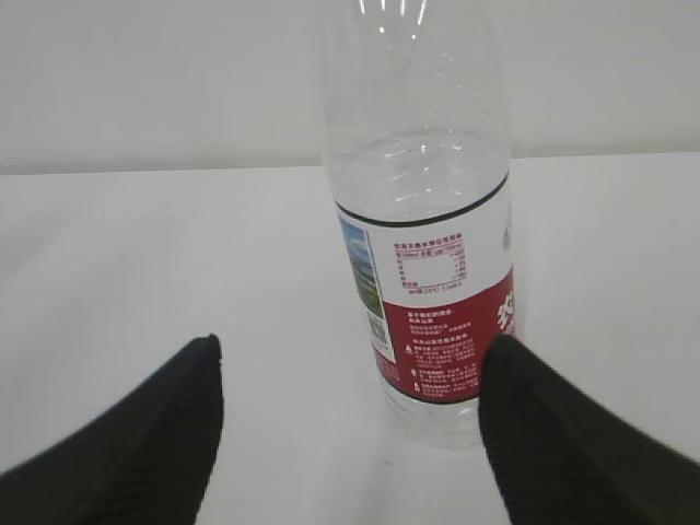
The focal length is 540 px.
The depth of point (306,365) is 0.30 m.
The depth of point (242,416) is 0.28 m.
The depth of point (296,451) is 0.25 m.
